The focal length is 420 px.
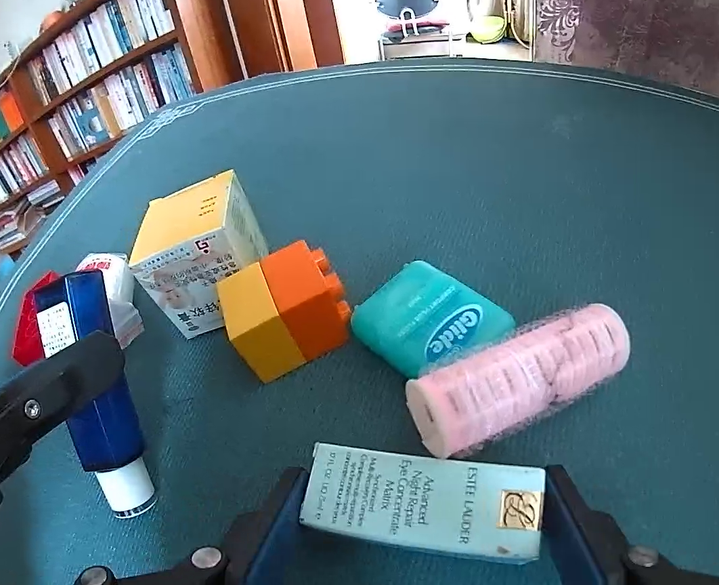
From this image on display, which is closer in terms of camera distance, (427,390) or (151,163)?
(427,390)

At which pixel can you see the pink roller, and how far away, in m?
(516, 375), 0.102 m

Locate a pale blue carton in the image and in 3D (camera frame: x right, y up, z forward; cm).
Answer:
(425, 507), at (1.5, -5.3, 9.2)

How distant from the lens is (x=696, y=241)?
0.158m

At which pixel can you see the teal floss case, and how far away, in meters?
(432, 317), 0.139 meters

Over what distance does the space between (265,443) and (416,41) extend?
3172mm

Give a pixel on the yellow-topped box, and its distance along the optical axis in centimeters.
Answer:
(194, 249), 14.7 centimeters

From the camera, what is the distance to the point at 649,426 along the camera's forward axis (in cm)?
11.0

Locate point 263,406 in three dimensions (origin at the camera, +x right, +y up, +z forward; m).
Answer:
(-0.037, -0.042, 0.151)

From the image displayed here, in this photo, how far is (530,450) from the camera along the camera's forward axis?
117 mm

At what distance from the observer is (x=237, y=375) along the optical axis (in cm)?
16.3

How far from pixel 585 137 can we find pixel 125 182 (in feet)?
1.256

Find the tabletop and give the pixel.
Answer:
(567, 175)

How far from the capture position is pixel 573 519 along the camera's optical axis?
73 mm

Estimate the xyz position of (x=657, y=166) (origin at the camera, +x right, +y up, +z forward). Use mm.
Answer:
(178, 88, 203)

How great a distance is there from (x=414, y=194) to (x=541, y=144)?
3.63 inches

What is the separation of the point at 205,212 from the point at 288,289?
0.048 metres

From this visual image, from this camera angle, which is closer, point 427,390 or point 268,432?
point 427,390

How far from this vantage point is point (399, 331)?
0.138 m

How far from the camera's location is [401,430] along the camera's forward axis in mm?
132

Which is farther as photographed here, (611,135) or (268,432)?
(611,135)

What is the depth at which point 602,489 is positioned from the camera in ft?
0.333
